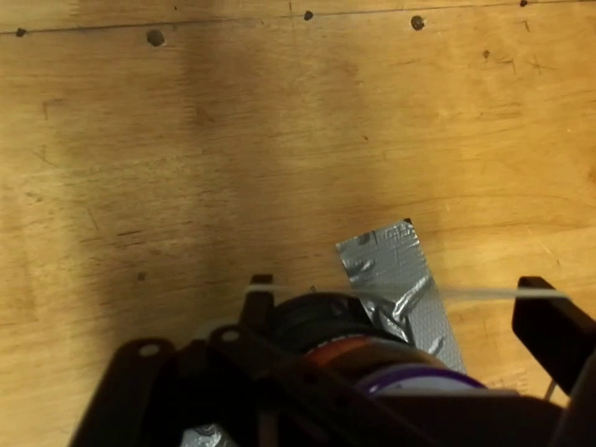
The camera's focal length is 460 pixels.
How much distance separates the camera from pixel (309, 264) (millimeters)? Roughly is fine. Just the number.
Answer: 256
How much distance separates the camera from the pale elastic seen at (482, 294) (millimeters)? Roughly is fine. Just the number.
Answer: 270
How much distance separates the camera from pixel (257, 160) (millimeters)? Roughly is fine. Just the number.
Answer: 258
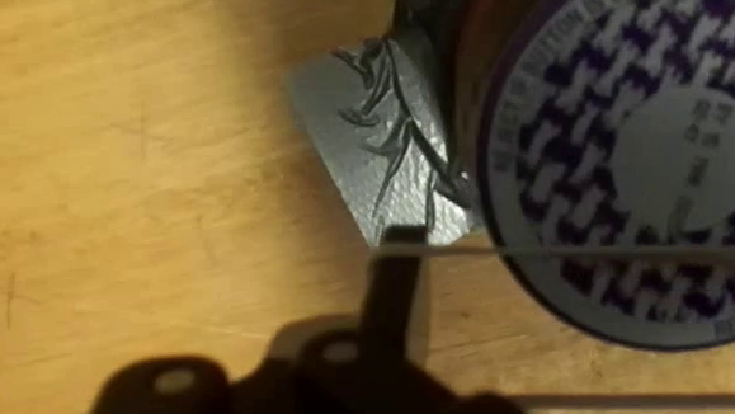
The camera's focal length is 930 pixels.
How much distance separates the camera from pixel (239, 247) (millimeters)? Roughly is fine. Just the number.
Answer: 293
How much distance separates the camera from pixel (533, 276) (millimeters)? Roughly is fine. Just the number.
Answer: 146
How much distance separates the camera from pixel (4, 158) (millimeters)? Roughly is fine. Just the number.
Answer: 289
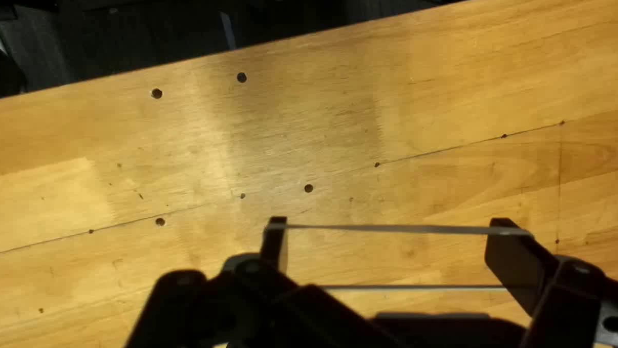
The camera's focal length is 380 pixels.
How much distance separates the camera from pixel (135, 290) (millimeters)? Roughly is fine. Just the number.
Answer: 418
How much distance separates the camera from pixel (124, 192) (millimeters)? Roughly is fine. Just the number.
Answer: 381
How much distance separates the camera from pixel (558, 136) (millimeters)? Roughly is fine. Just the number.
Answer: 413
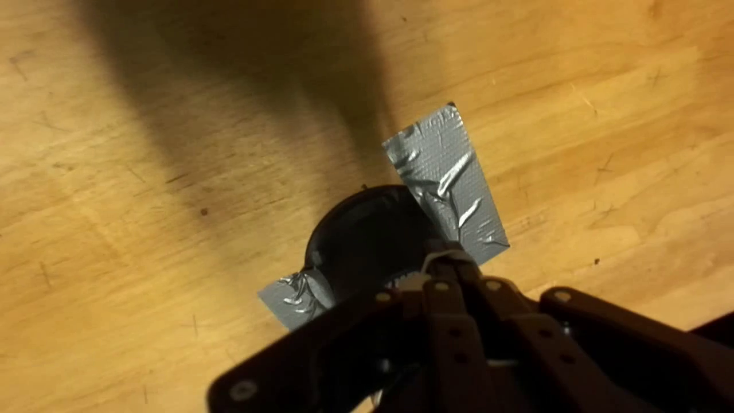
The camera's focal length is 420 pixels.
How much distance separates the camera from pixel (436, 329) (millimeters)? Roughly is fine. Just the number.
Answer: 93
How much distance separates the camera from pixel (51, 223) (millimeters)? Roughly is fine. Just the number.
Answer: 216
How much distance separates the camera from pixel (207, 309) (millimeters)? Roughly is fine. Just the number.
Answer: 265
